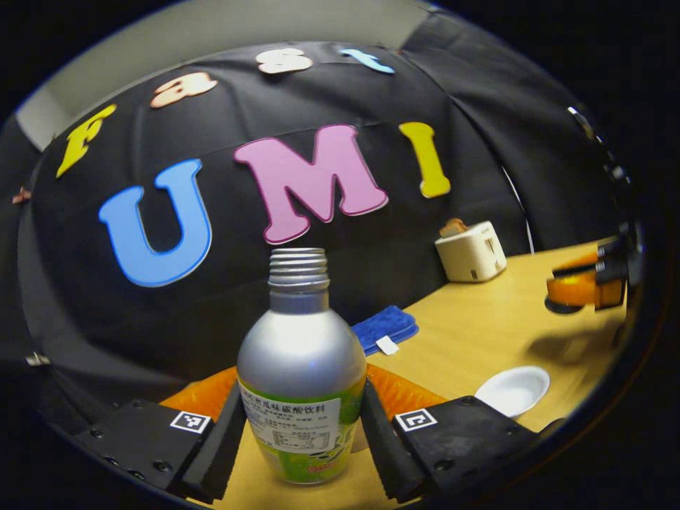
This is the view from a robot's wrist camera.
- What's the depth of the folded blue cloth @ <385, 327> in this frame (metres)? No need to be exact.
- 0.46 m
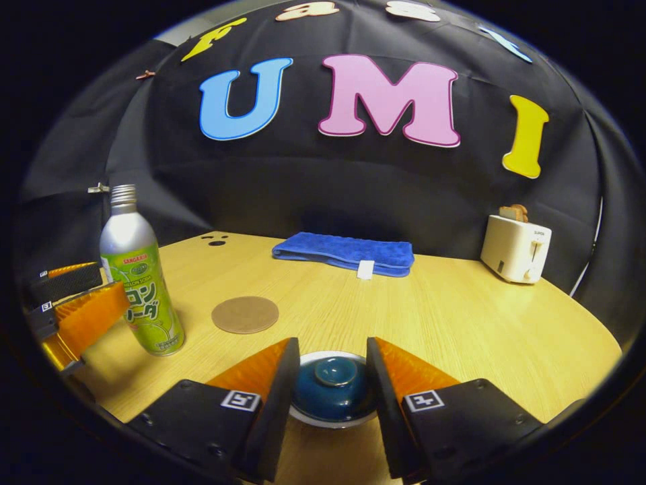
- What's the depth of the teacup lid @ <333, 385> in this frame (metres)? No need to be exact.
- 0.09 m
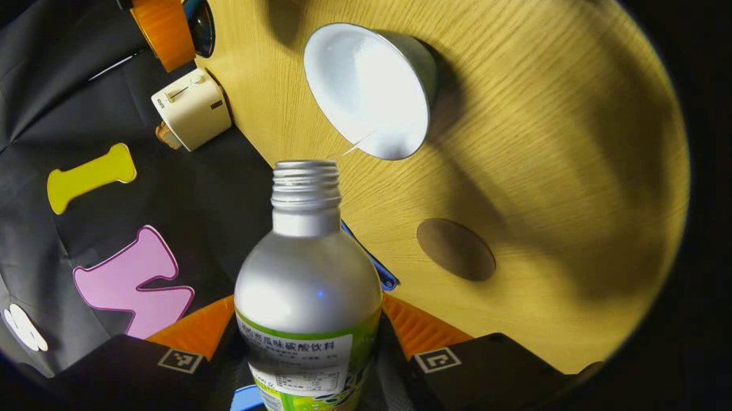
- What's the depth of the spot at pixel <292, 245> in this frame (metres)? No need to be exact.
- 0.09 m
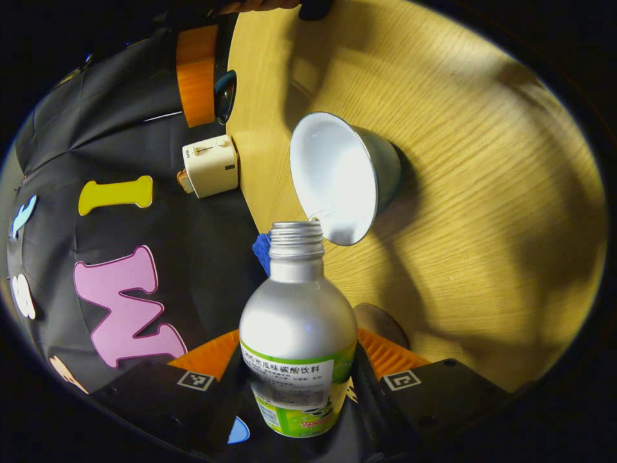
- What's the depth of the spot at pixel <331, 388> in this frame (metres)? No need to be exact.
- 0.08 m
